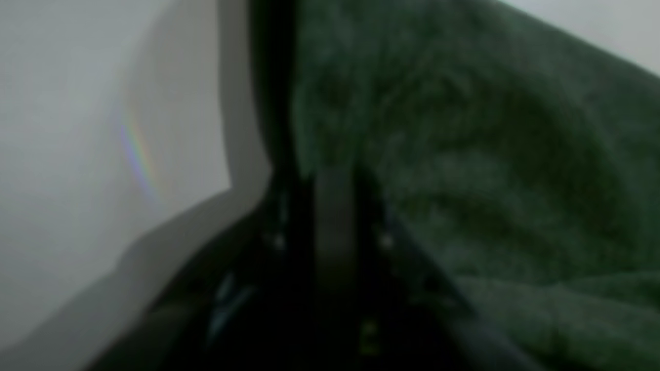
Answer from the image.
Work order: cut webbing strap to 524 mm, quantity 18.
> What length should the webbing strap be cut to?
524 mm
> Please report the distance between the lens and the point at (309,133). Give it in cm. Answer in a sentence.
The point at (309,133) appears at a camera distance of 12.3 centimetres.
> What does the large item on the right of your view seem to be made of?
It seems to be made of soft fabric.
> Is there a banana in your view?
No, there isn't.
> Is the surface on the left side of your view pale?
Yes, the surface on the left is a pale grey.
